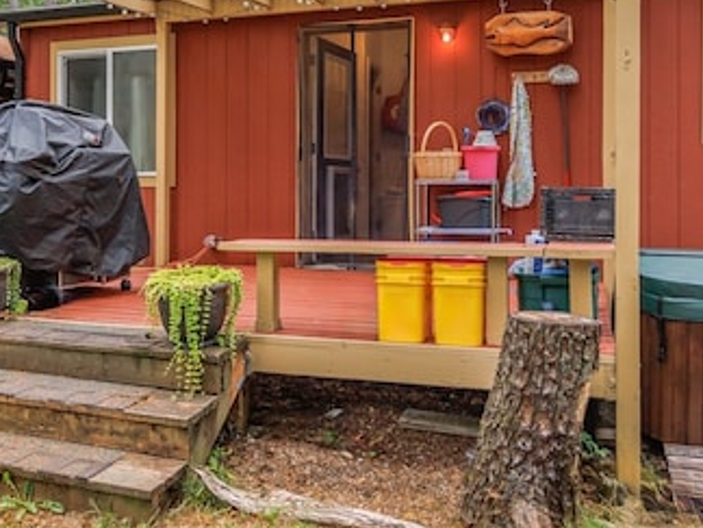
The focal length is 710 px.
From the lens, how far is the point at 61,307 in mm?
4548

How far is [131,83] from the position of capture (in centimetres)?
657

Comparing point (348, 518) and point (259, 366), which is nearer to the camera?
point (348, 518)

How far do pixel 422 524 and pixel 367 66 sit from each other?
493 cm

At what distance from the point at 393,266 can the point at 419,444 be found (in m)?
1.04

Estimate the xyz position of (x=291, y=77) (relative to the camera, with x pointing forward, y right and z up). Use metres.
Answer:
(6.04, -0.53, 1.64)

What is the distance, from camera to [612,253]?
10.3 ft

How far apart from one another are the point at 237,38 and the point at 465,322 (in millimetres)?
3840

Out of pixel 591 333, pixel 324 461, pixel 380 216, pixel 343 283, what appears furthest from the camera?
pixel 380 216

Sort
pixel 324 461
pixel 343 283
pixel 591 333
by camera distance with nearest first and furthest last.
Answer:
pixel 591 333 → pixel 324 461 → pixel 343 283

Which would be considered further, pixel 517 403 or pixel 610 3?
pixel 610 3

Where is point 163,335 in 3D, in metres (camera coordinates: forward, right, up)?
(3.63, -0.97, -0.36)

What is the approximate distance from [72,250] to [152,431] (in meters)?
1.76

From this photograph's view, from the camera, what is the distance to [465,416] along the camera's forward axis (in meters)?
4.04

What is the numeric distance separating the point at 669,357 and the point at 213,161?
4.16 metres

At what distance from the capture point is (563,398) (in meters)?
2.82

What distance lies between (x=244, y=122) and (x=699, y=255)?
148 inches

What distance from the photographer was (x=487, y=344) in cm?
347

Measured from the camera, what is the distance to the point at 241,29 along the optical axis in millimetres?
6100

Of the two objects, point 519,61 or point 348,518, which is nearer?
point 348,518

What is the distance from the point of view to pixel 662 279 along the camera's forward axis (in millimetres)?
3536

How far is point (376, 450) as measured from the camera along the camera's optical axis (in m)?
3.87

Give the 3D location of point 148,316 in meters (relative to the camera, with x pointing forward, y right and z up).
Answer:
(3.94, -1.13, -0.28)
